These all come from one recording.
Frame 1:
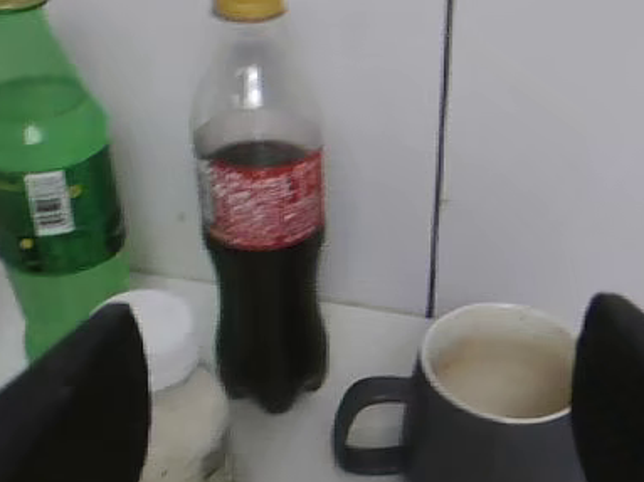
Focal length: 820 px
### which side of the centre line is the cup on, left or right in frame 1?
right

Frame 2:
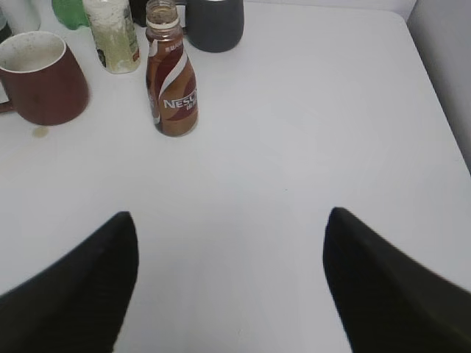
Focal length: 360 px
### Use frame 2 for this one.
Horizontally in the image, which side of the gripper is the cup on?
left

